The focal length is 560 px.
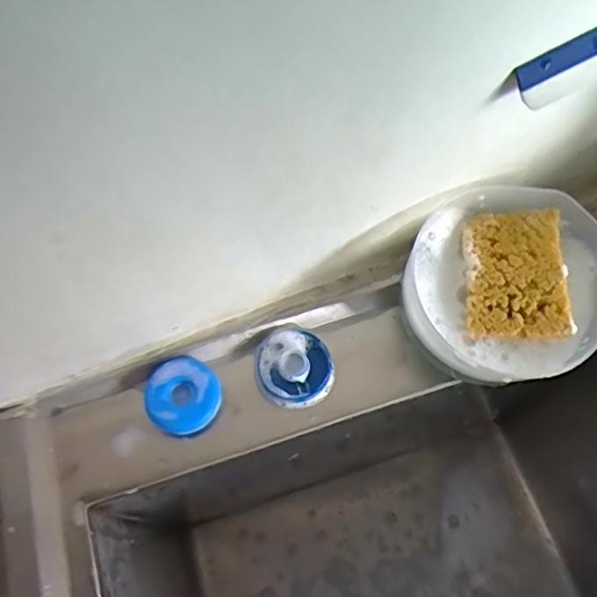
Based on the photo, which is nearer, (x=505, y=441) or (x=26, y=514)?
(x=26, y=514)

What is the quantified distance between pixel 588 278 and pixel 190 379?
1.008 feet

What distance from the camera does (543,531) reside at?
0.72 meters

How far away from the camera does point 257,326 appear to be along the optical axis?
451mm

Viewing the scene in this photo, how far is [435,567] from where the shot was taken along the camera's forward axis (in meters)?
0.71

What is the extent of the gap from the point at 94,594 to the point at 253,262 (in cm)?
24.7

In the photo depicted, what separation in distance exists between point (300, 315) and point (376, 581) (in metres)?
0.43

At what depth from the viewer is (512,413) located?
0.75 metres

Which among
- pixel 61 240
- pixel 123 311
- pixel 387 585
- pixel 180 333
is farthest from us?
pixel 387 585

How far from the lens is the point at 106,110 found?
0.577 feet

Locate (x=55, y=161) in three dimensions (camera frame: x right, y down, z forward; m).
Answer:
(-0.091, -0.052, 0.213)

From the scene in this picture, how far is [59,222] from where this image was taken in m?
0.27

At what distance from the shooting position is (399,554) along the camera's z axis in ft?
2.35

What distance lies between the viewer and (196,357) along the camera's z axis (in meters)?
0.45

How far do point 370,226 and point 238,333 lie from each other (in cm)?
13.4

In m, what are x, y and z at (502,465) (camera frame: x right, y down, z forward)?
(0.271, 0.222, 0.748)

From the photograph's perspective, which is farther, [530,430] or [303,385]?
[530,430]

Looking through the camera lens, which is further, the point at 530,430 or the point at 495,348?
the point at 530,430

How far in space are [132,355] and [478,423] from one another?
0.51m

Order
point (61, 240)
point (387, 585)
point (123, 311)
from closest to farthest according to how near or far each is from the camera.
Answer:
point (61, 240) → point (123, 311) → point (387, 585)

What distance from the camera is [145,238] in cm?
31.7

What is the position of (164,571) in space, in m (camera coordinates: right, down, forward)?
(-0.164, 0.334, 0.690)

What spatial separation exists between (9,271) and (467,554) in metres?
0.65
